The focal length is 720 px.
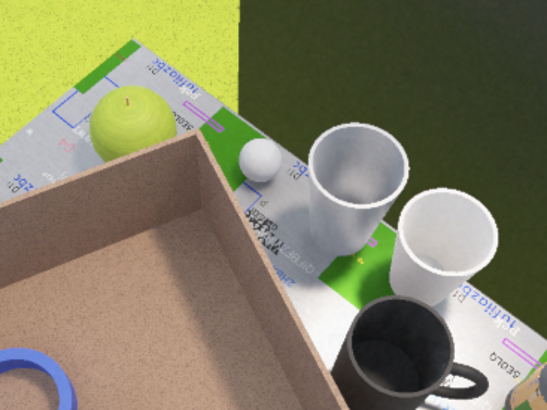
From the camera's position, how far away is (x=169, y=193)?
0.613m

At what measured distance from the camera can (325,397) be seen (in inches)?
19.22

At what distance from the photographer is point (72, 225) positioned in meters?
0.584

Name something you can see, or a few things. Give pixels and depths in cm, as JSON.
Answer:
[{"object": "cup", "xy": [440, 243], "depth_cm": 63.1}]

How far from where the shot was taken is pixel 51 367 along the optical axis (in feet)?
1.823

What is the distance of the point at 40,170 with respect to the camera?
0.677m

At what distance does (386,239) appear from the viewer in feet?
2.168

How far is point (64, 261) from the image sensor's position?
0.625 m
